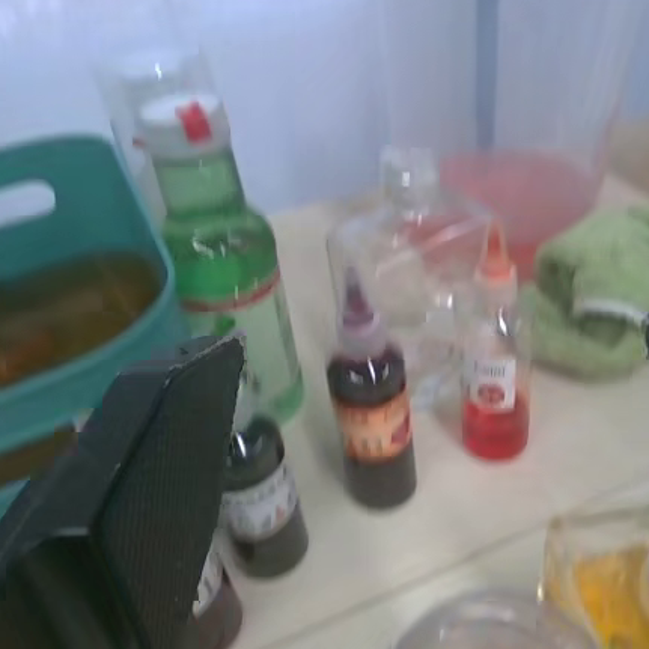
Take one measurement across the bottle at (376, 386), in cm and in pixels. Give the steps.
Actual size: about 3.5 cm
Edge pixels: (330, 392), (405, 383)
Size in the image = sqrt((405 - 330)^2 + (392 - 383)^2) = 76 px
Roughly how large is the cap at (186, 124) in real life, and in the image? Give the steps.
Actual size: about 4.0 cm
Edge pixels: (137, 133), (226, 118)
Size in the image = sqrt((226 - 137)^2 + (133 - 118)^2) = 90 px
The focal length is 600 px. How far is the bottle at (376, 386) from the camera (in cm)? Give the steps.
Depth = focal length * actual size / size in the image = 600 * 3.5 / 76 = 27.6 cm
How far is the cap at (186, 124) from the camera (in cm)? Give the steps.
Depth = focal length * actual size / size in the image = 600 * 4.0 / 90 = 26.7 cm
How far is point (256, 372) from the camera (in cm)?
32.0
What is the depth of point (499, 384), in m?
0.300
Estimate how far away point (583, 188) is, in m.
0.437
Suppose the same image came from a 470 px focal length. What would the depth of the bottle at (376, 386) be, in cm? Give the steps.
Depth = focal length * actual size / size in the image = 470 * 3.5 / 76 = 21.6 cm
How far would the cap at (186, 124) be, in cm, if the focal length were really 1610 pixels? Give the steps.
Depth = focal length * actual size / size in the image = 1610 * 4.0 / 90 = 71.6 cm
